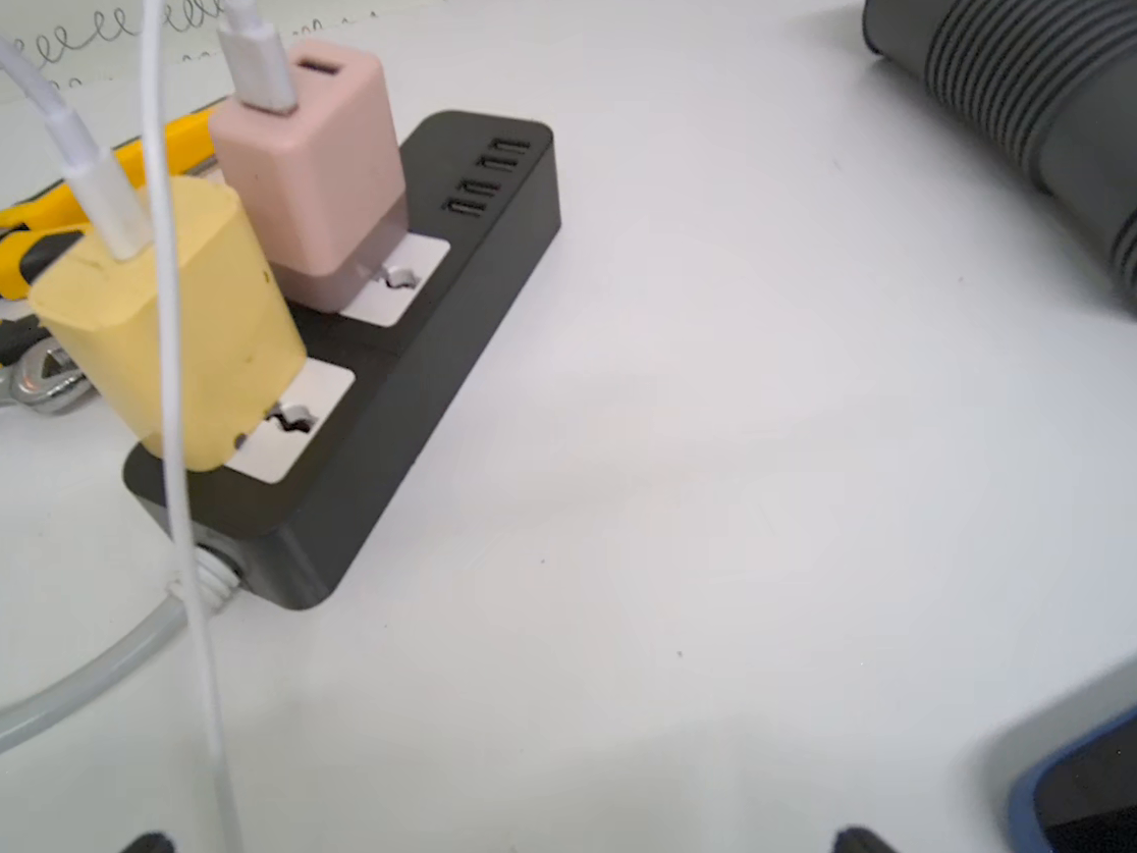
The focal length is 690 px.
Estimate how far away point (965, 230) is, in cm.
21.5
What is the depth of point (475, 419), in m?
0.198
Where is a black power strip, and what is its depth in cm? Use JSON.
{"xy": [480, 167], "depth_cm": 21.2}
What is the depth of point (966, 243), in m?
0.212
